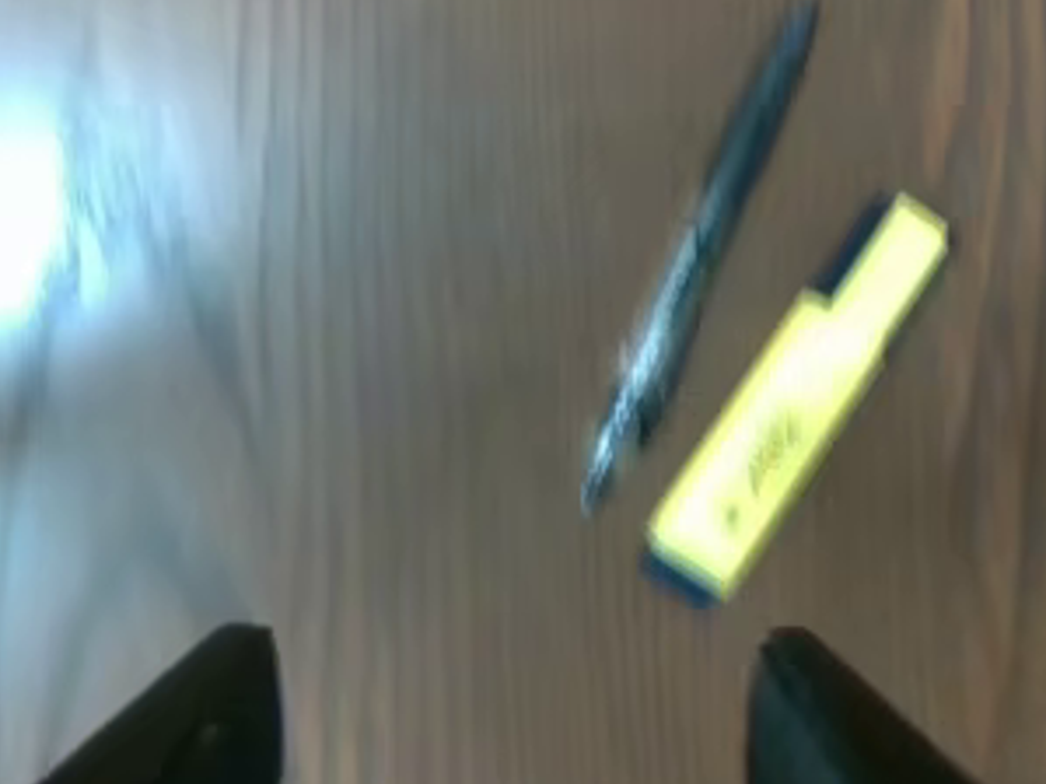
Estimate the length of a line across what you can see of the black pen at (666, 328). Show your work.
Physical size ≈ 14.4 cm
Opposite edges: (593, 508), (800, 2)
Apparent size = √((800 - 593)² + (508 - 2)²) = 547 px
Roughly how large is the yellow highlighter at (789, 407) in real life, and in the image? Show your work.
Physical size ≈ 11.5 cm
Opposite edges: (674, 582), (924, 206)
Apparent size = √((924 - 674)² + (582 - 206)²) = 452 px
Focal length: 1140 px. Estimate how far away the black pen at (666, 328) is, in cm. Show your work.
Distance from the camera = focal length · physical size / apparent size = 1140 · 14.4 / 547 = 30.0 cm
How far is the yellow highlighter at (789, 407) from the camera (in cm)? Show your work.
Distance from the camera = focal length · physical size / apparent size = 1140 · 11.5 / 452 = 29.0 cm
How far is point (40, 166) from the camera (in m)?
0.299
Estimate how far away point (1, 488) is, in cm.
30.1
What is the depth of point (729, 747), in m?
0.307
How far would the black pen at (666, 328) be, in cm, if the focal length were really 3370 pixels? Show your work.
Distance from the camera = focal length · physical size / apparent size = 3370 · 14.4 / 547 = 88.7 cm
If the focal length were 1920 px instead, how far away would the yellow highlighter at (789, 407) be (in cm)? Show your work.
Distance from the camera = focal length · physical size / apparent size = 1920 · 11.5 / 452 = 48.8 cm
